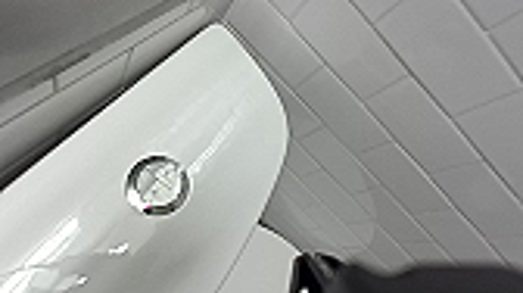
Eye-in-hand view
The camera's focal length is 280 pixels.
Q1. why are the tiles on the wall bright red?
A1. they aren't red, the tiles are a pale grey or white.

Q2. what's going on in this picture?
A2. it's a tilted view of what looks like a glossy white toilet tank with a round chrome button on top, next to pale tiles, with something black at the lower right.

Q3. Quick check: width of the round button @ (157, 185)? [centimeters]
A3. 6 cm

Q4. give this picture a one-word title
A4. bathroom

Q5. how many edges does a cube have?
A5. twelve edges

